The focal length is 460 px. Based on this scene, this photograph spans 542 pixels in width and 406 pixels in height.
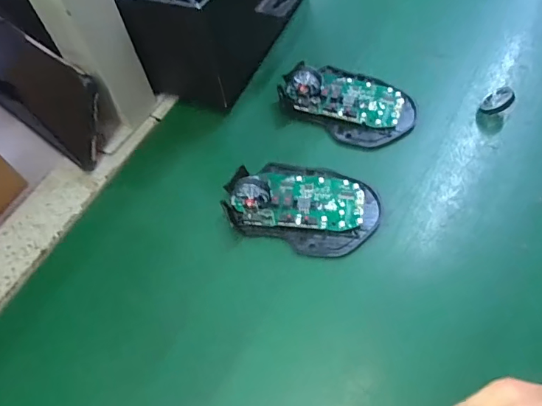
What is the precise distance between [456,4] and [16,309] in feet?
1.709

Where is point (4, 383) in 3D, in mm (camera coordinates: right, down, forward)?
(-198, 135, 345)

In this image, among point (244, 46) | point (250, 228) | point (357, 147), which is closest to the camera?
point (250, 228)

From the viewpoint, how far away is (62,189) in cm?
39.5

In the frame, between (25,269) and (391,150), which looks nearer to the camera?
(25,269)

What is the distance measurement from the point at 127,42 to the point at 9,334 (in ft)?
0.783

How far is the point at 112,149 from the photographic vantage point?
41.0cm

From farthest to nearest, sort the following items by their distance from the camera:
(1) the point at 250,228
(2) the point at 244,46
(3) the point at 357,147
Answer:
(2) the point at 244,46, (3) the point at 357,147, (1) the point at 250,228

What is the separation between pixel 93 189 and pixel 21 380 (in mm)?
158

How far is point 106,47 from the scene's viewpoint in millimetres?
363

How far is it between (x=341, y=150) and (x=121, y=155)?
0.188 meters

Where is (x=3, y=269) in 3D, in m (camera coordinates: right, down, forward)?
(-0.202, 0.051, 0.358)

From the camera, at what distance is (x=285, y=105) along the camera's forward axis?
0.422 metres

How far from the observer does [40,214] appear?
1.253 feet

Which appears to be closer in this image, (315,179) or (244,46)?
(315,179)

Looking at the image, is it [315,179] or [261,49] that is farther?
[261,49]

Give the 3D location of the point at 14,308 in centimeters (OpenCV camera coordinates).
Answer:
(-19.0, 7.9, 34.8)

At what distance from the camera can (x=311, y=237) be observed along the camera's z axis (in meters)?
0.342

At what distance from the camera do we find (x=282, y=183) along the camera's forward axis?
36.7cm

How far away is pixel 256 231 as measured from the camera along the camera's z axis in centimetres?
34.8

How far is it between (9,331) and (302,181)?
24.6cm

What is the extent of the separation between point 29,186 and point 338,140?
0.860 feet

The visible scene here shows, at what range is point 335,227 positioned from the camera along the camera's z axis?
1.124 ft
